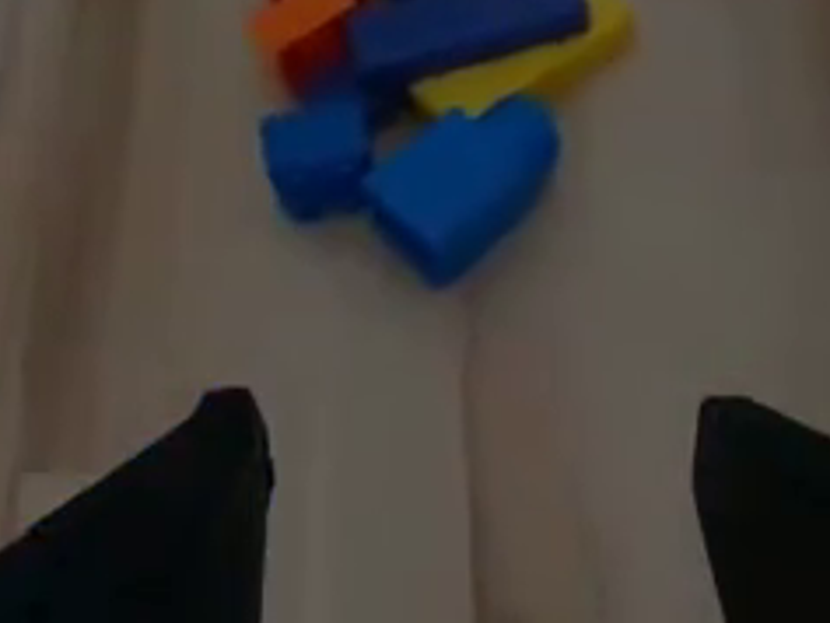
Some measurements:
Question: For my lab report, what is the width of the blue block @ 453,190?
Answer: 4.0 cm

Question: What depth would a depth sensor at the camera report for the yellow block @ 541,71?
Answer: 36.9 cm

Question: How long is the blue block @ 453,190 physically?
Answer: 6.4 cm

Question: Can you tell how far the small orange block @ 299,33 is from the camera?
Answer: 36.8 cm

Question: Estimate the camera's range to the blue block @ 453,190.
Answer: 33.6 cm

